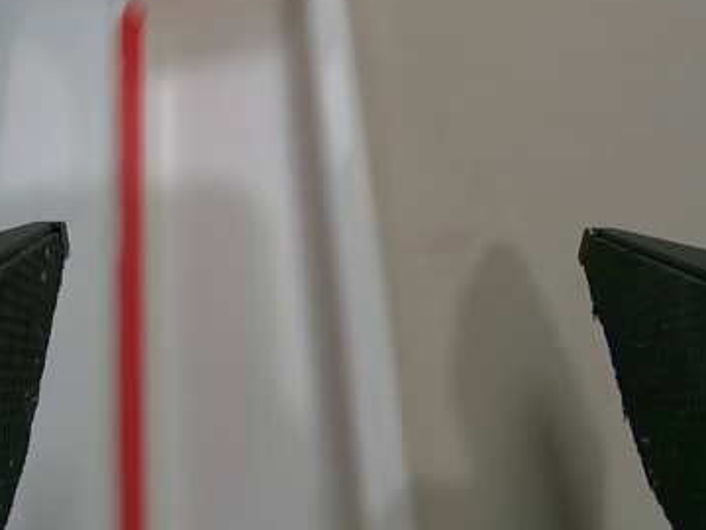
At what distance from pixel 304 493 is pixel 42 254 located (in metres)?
0.065

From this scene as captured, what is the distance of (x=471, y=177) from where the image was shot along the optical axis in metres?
0.146

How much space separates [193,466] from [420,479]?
39 mm

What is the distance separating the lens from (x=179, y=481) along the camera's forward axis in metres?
0.136

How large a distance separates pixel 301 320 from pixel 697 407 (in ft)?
0.240

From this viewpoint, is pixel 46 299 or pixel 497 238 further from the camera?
pixel 497 238

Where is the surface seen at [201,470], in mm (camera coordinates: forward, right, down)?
(136, -27, 35)

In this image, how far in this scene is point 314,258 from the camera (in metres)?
0.145

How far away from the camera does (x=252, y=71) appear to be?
16.2 centimetres

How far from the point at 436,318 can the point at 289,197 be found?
0.121ft

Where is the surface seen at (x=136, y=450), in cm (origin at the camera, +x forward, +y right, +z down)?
(14.0, -3.9, 3.3)

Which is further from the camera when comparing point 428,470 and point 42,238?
point 428,470

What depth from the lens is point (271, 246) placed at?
14.7cm

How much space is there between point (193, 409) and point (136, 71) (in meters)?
0.079

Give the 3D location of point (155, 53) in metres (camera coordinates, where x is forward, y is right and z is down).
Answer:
(0.170, -0.045, -0.048)

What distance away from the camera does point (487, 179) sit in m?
0.145

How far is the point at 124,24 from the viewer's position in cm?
17.5

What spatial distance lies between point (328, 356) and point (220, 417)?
22mm

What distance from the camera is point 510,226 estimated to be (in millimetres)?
141

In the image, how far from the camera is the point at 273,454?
134 millimetres

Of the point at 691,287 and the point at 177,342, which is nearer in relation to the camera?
the point at 691,287
